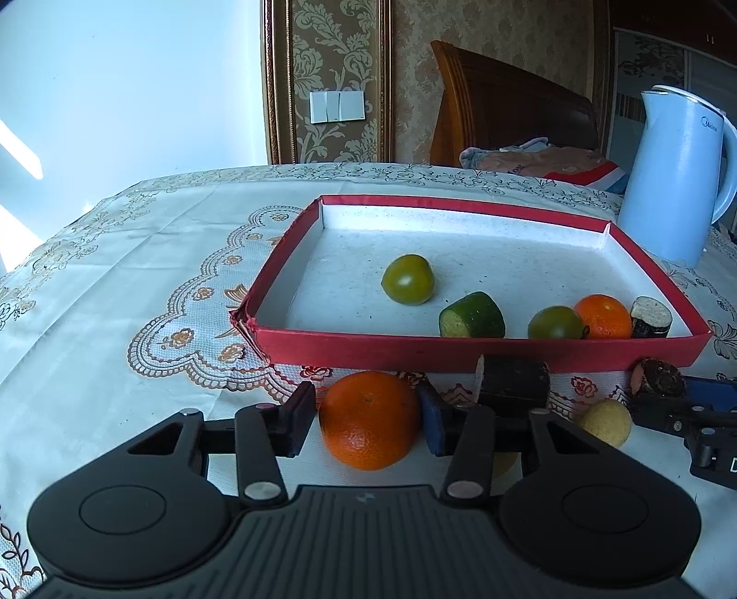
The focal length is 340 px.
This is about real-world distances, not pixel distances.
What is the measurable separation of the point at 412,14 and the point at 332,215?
3.521ft

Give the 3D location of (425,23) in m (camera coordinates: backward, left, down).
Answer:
(-0.903, -0.216, -1.005)

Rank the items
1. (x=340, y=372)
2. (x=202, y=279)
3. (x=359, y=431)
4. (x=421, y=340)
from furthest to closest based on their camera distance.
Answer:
(x=202, y=279), (x=340, y=372), (x=421, y=340), (x=359, y=431)

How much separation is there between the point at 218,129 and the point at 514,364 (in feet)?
2.884

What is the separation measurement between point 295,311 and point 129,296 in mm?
159

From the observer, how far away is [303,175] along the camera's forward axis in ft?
1.732

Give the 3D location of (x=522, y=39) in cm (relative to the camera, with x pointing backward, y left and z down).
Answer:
(-120.7, -79.0, -134.3)

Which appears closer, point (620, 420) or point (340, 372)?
point (620, 420)

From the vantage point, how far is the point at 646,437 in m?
0.136

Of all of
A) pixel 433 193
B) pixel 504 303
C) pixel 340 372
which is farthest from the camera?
pixel 433 193

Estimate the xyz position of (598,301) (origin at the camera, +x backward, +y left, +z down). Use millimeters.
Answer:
(-186, -150, -3)

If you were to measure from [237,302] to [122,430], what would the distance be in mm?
127

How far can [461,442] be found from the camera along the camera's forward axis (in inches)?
3.06

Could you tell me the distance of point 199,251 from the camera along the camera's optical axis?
310 mm

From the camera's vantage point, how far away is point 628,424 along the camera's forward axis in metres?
0.126

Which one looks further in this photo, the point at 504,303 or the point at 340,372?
the point at 504,303

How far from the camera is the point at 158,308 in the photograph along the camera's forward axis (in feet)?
0.773

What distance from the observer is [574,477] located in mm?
57

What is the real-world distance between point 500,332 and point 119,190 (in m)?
0.898

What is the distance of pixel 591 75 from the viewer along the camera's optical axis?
1758 mm

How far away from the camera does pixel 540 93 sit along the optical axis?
135.1 centimetres

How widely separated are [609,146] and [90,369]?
382.6cm

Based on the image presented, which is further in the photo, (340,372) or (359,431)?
(340,372)
